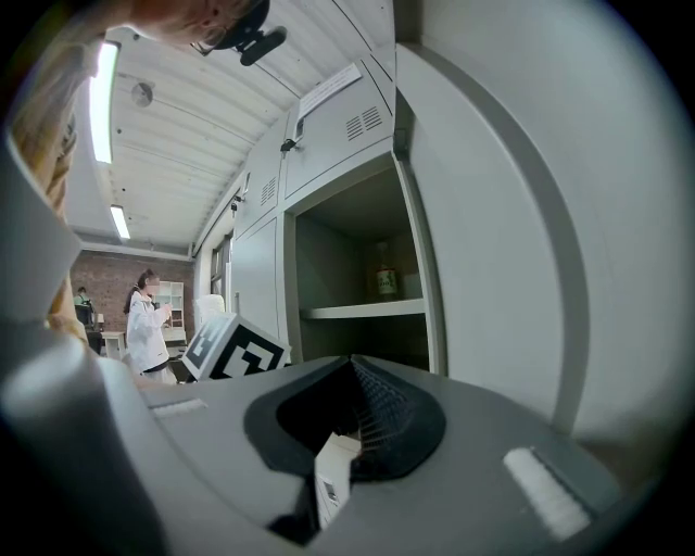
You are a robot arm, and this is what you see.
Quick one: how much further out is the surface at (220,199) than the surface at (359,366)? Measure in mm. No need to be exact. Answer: 1829mm
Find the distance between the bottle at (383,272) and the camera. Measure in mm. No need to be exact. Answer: 531mm
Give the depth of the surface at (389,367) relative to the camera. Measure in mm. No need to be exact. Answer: 90mm
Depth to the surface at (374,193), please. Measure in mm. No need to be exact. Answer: 311mm
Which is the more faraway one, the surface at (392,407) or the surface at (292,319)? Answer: the surface at (292,319)
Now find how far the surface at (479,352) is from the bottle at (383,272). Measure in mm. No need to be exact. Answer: 438mm
